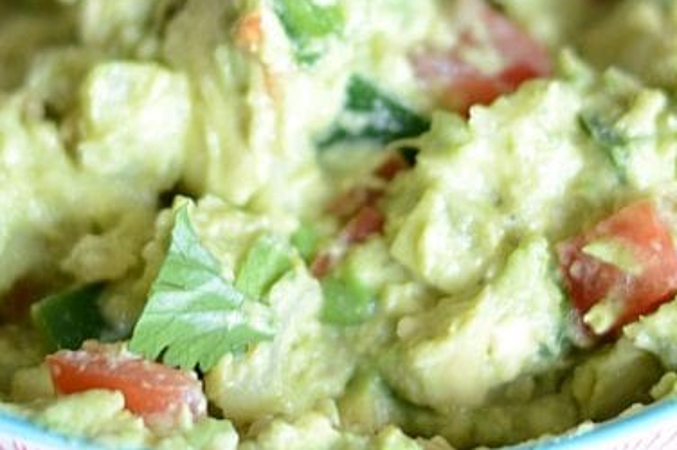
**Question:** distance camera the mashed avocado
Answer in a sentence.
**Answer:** The distance between the lens and the mashed avocado is 0.378 m.

